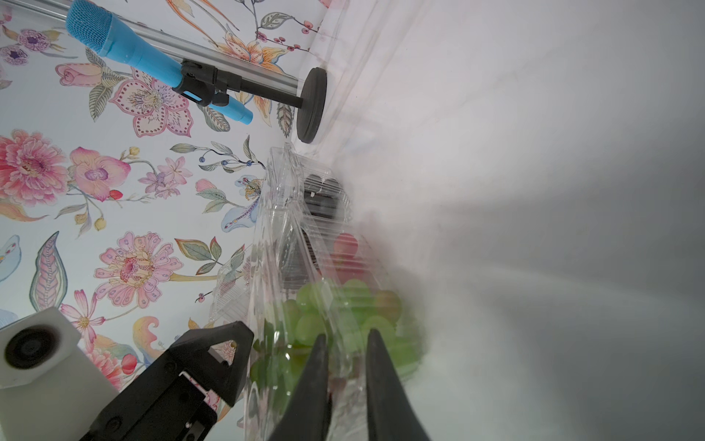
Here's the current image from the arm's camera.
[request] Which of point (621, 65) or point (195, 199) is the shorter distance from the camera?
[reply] Point (621, 65)
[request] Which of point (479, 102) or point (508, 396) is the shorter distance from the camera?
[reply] Point (508, 396)
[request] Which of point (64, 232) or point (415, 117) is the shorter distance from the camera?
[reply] Point (415, 117)
